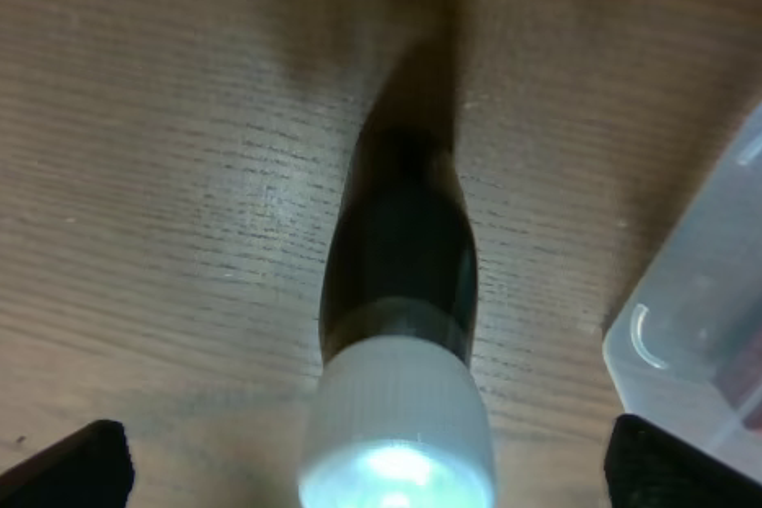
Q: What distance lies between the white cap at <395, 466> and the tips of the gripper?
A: approximately 2.4 centimetres
